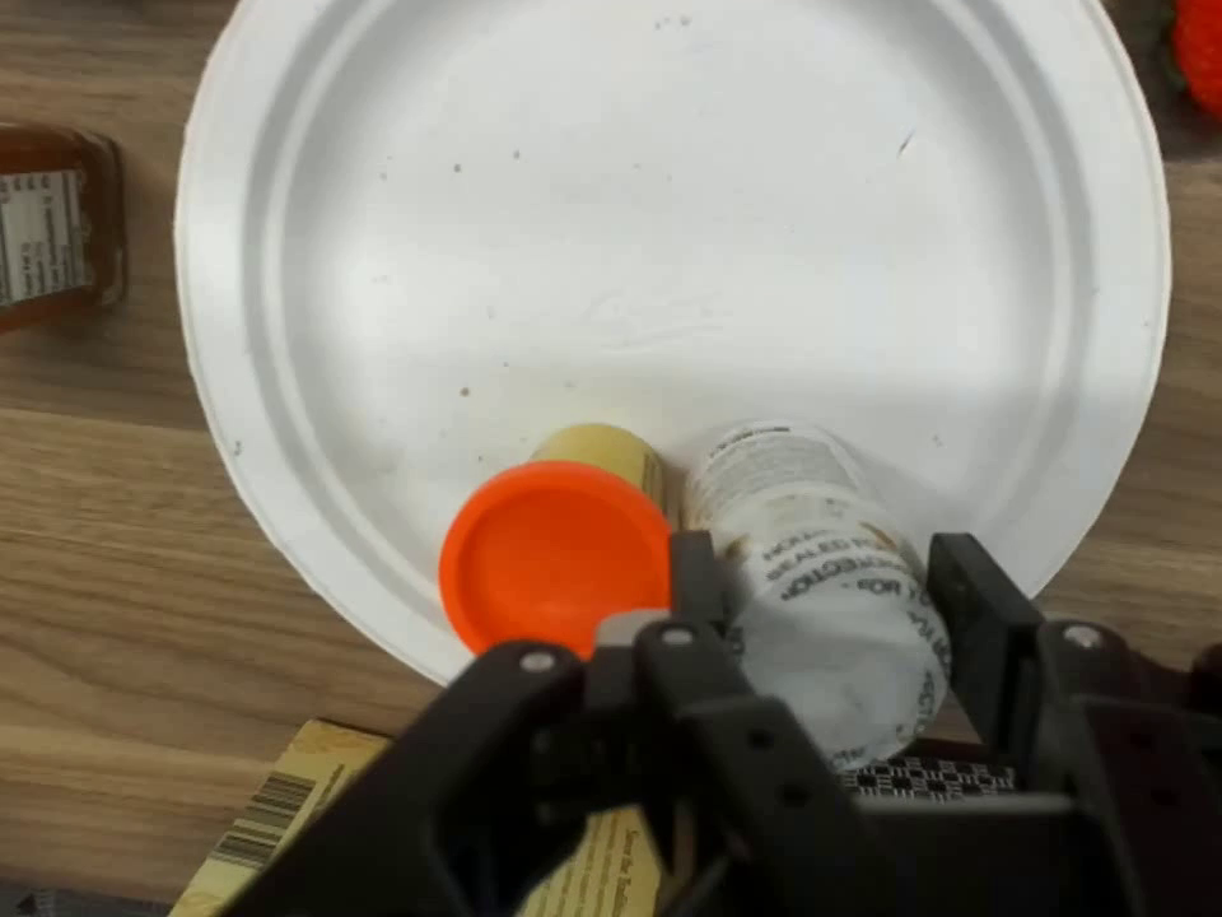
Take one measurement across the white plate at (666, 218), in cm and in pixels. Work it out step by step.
Real span ~ 21.6 cm
Edge pixels: (187, 340), (1161, 340)
Apparent span = 1161 - 187 = 974 px
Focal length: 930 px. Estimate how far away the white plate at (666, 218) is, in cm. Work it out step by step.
Distance from the camera = focal length * real span / apparent span = 930 * 21.6 / 974 = 20.6 cm
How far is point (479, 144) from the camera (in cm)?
21.5
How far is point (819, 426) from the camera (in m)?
0.231
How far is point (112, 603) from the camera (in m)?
0.273
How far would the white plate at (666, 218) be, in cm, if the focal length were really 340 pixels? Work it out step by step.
Distance from the camera = focal length * real span / apparent span = 340 * 21.6 / 974 = 7.5 cm
